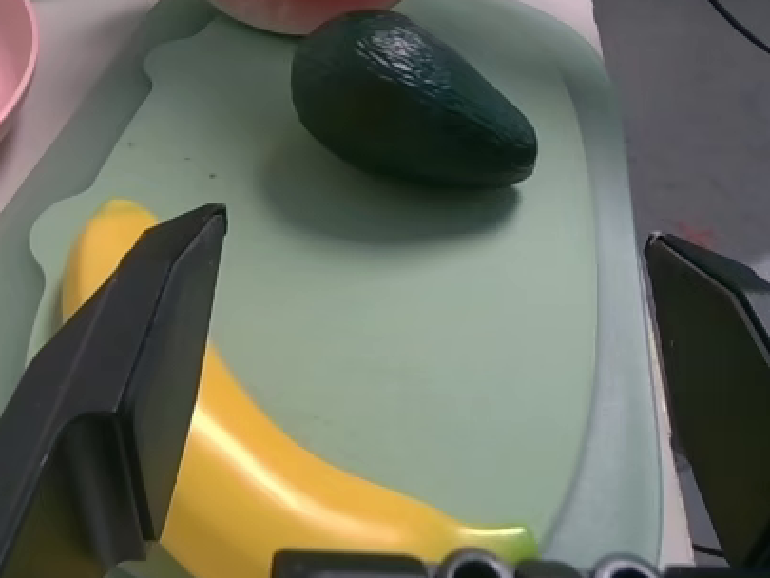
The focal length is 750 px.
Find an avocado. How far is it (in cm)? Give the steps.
Pixel: (388, 97)
Edge pixels: (303, 40), (515, 181)
Size in the image = √((515 - 303)² + (181 - 40)²) = 255 px
True size ≈ 8.1 cm
Distance = focal length × true size / size in the image = 750 × 8.1 / 255 = 23.8 cm
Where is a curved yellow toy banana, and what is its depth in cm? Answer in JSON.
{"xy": [253, 497], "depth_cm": 14.7}
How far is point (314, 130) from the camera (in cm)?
24.0
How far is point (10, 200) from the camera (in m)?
0.231
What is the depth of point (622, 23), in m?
1.834
